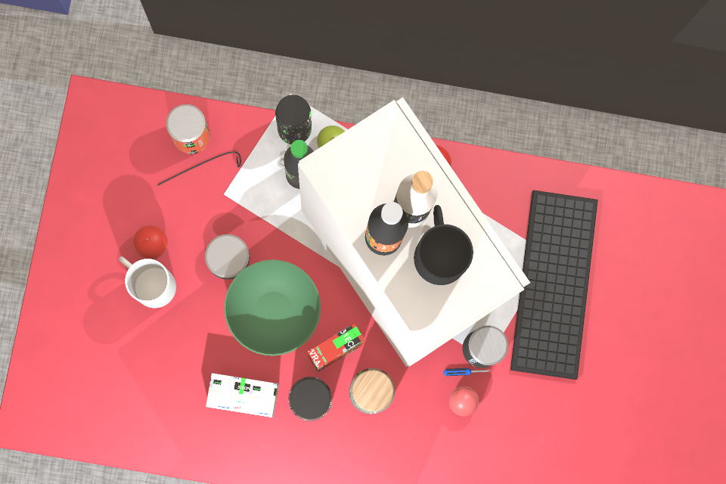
the mug at 442,252 depth (m):
1.97
camera range to the ball at 463,401 (m):
2.32
depth reading for pixel 586,251 (m):
2.41
depth to pixel 724,227 (m):
2.44
distance camera to pixel 677,188 (m):
2.45
the ball at 463,401 ↔ the jar at 371,391 distance (m):
0.19
pixel 86,380/pixel 595,156 closer to camera:
pixel 86,380
